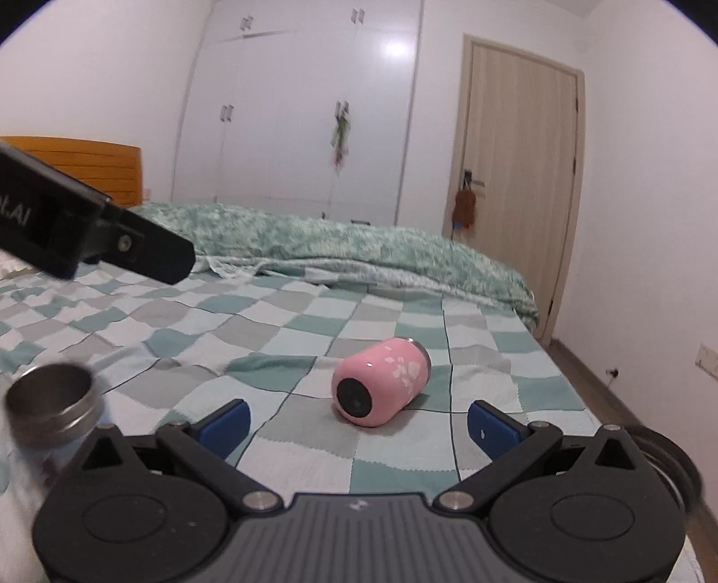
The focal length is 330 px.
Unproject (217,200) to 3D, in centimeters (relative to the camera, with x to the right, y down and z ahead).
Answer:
(-102.4, -87.3, 210.7)

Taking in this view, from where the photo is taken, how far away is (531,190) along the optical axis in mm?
1838

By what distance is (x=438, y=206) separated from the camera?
1960 mm

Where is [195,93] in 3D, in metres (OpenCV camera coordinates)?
(-1.267, -1.753, 1.866)

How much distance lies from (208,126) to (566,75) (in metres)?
2.61

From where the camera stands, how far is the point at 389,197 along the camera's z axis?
1978 millimetres

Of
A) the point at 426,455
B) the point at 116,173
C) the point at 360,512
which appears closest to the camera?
the point at 360,512

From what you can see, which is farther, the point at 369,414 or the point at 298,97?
the point at 298,97

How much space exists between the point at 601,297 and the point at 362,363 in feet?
6.12

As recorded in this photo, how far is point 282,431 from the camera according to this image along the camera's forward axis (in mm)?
314

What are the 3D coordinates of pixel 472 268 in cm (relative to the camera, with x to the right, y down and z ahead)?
(33.5, -16.5, 96.3)

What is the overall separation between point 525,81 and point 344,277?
201.7 centimetres

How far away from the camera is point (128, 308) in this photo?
1.797 ft

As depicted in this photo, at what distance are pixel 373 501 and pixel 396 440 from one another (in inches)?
11.33

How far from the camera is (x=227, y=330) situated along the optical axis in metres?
0.53

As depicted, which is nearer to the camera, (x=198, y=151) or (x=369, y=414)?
(x=369, y=414)

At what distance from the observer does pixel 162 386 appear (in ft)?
1.13

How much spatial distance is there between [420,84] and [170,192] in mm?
1951

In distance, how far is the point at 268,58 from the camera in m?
1.74

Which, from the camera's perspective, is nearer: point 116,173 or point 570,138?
point 116,173

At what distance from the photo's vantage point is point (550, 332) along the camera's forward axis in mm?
2102

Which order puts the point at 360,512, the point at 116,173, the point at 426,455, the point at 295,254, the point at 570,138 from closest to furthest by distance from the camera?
the point at 360,512
the point at 426,455
the point at 295,254
the point at 116,173
the point at 570,138

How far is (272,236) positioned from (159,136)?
1.77 metres
